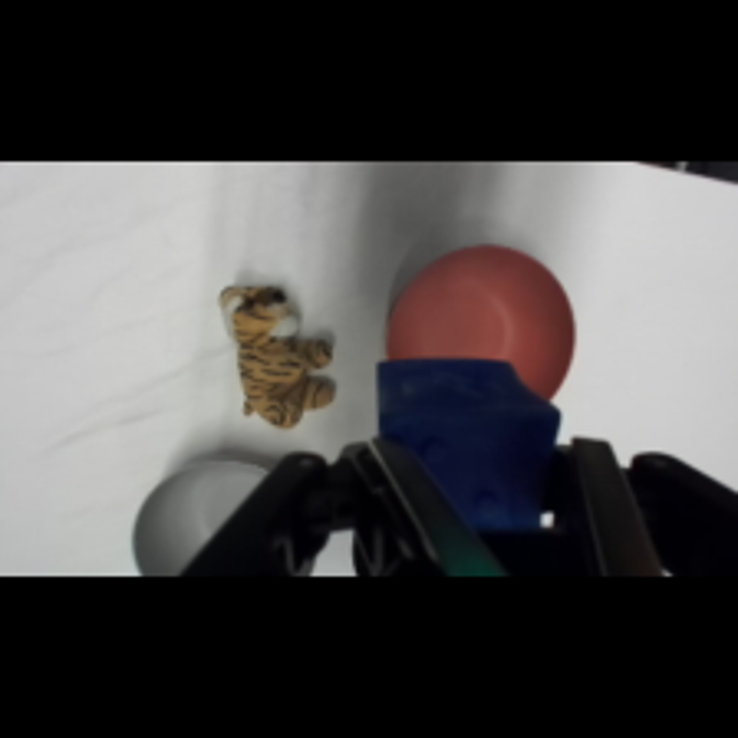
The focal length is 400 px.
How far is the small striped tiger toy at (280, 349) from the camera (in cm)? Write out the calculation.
Real size ~ 12.4 cm
Endpoints: (268, 289), (296, 421)
Size in pixels = sqrt((296 - 268)**2 + (421 - 289)**2) = 135 px
Distance = focal length * real size / size in pixels = 400 * 12.4 / 135 = 36.7 cm
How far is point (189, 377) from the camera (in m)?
0.416
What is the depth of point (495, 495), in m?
0.121
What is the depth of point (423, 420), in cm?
11.7
